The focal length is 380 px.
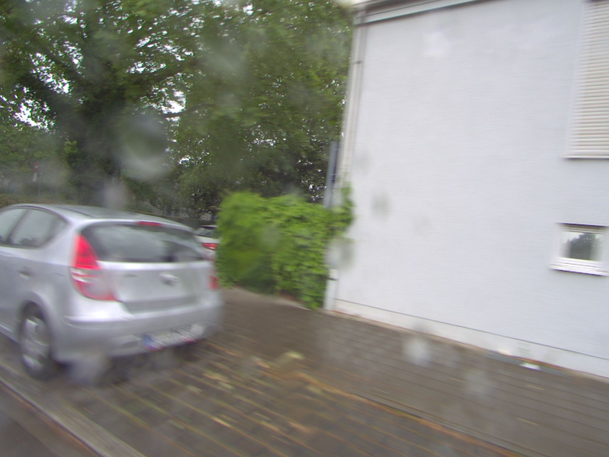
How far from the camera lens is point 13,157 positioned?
27080mm

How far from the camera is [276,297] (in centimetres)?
789

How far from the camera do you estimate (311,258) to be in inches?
289

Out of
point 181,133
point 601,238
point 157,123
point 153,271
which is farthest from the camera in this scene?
point 181,133

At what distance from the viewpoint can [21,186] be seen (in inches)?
1084

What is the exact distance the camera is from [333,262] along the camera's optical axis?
23.5 feet

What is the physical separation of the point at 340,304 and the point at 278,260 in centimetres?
157

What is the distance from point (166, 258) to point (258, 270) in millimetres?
4496

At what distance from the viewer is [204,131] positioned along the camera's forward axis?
9055 millimetres

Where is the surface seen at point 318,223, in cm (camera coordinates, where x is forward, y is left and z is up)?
(740, -27, 9)

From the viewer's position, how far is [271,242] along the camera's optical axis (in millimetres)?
7887

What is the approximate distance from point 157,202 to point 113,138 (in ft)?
78.7

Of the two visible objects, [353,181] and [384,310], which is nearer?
[384,310]

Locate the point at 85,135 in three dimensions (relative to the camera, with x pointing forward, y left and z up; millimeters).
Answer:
(13887, 7890, 3233)

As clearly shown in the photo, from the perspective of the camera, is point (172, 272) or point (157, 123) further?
point (157, 123)

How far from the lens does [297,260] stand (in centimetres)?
753

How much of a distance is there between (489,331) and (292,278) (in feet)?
12.3

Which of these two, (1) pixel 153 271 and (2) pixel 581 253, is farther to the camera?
(2) pixel 581 253

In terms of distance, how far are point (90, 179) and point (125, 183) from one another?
862 inches

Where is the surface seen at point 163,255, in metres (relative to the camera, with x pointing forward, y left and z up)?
(3.60, 1.34, -0.25)

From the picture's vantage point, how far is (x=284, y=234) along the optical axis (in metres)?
7.76

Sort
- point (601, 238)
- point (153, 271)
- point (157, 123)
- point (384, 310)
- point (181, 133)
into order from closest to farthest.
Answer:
point (153, 271), point (601, 238), point (384, 310), point (157, 123), point (181, 133)

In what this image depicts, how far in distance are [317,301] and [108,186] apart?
11.4 metres
